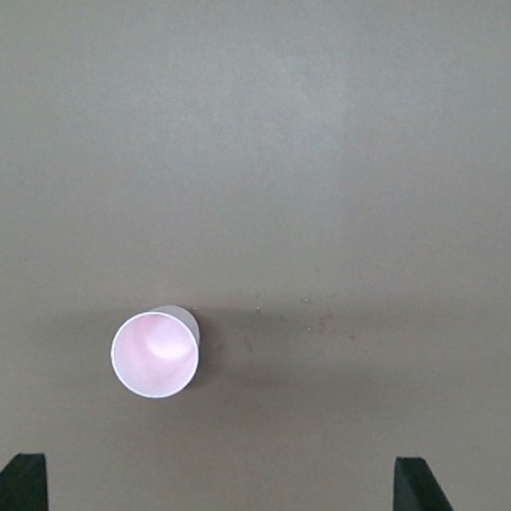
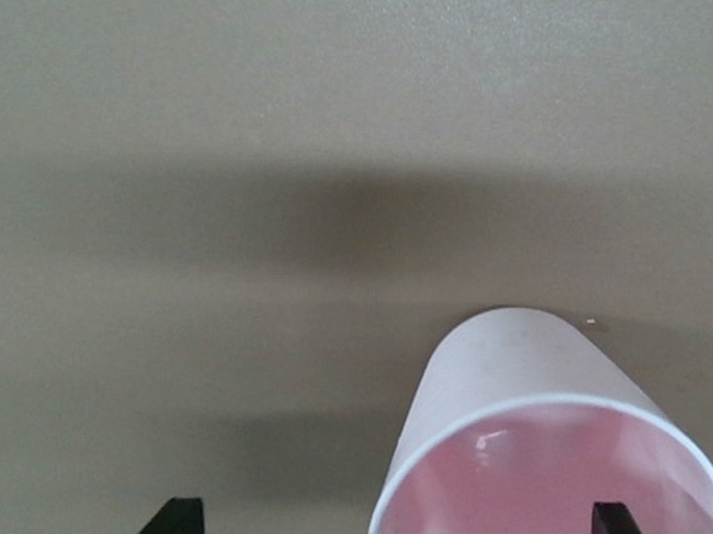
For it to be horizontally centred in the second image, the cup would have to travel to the left.
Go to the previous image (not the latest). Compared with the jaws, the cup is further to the left in the image.
